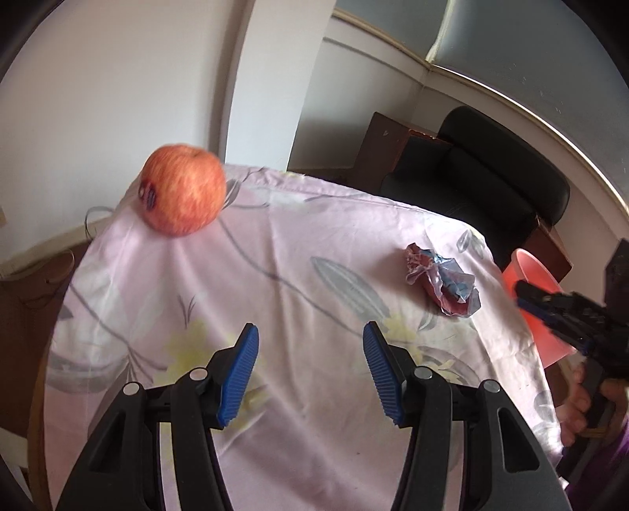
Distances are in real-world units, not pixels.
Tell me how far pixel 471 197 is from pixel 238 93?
1089 mm

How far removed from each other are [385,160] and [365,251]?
75.1cm

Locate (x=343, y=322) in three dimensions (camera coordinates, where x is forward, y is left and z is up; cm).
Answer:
(18.1, -2.3, -4.2)

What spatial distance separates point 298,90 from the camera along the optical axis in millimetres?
695

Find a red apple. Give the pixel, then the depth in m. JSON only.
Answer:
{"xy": [183, 189], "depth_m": 0.157}

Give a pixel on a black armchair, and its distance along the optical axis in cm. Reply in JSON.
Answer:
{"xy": [491, 189], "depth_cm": 88.2}

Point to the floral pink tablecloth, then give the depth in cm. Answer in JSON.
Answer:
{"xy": [275, 275], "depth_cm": 19.3}

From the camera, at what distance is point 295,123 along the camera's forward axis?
799mm

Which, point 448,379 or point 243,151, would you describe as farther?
point 243,151

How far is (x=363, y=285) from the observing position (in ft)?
0.700

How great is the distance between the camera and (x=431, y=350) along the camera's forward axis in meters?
0.182

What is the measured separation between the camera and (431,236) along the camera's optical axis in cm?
30.4

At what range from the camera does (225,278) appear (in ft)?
0.583

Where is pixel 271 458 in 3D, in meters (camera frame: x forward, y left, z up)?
(0.101, 0.023, -0.105)

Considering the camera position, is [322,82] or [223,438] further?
[322,82]

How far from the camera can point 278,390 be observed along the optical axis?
0.132m

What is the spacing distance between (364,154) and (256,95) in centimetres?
49.4

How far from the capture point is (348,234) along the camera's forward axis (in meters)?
0.256

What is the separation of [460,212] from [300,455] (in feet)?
3.133

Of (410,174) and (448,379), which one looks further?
(410,174)
